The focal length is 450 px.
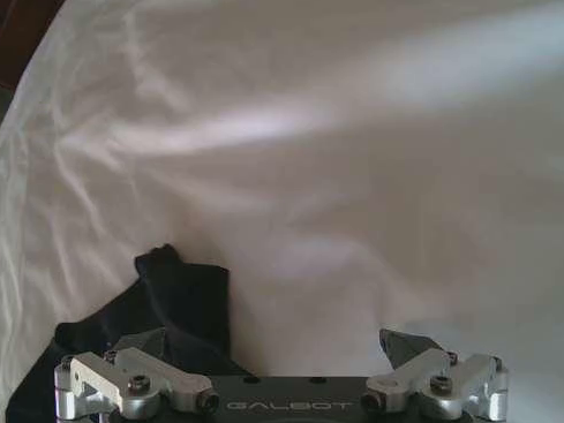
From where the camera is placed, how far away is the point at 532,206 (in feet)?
0.630

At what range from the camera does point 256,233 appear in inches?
12.45

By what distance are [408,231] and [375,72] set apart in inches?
4.05

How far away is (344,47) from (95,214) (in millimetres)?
388

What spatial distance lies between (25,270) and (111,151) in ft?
0.901

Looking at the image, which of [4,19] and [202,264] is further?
[4,19]

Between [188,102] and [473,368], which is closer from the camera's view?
[473,368]

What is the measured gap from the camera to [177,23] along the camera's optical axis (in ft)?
1.690

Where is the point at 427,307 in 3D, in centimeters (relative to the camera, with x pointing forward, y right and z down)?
(21.1, 6.7, 4.4)

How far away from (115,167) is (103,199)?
43mm

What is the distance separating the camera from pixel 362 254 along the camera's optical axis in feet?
0.812

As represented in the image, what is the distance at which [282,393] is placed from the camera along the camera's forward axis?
13.2 cm

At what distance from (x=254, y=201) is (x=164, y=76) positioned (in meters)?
0.235

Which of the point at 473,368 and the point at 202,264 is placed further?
the point at 202,264

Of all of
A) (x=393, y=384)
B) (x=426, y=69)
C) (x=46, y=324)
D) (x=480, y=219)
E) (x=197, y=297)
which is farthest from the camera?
(x=46, y=324)

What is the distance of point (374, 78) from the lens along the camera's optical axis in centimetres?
27.5

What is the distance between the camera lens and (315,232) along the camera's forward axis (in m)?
0.278

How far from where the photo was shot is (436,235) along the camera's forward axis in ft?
0.720

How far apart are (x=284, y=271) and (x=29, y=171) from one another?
2.513 feet

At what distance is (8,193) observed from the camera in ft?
3.158

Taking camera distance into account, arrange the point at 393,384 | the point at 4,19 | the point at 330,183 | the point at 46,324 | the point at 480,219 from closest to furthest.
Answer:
the point at 393,384 → the point at 480,219 → the point at 330,183 → the point at 46,324 → the point at 4,19

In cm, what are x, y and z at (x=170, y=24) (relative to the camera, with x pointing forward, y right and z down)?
(52.8, -13.1, -21.8)

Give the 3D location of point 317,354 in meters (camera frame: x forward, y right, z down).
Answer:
(0.246, 0.020, 0.079)
